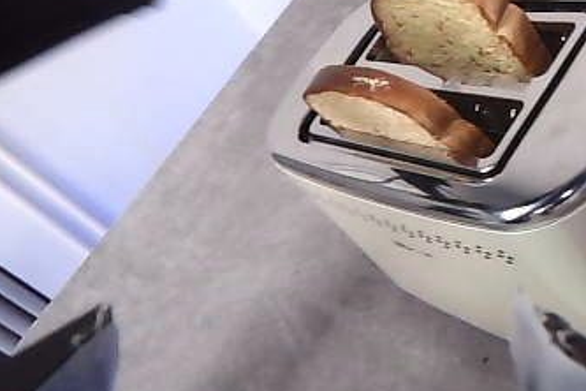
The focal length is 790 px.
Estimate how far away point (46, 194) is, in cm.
162.6
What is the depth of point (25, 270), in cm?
166.1
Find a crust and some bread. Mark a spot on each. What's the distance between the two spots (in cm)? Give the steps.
Crust: pixel (359, 81), depth ≈ 40.7 cm
Bread: pixel (444, 14), depth ≈ 43.9 cm
Gap across the image ≈ 6.3 cm
Depth gap = 43.9 − 40.7 = 3.2 cm
Distance = √(gap across the image² + depth gap²) = √(6.3² + 3.2²) = 7.1 cm
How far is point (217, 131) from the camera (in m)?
0.961
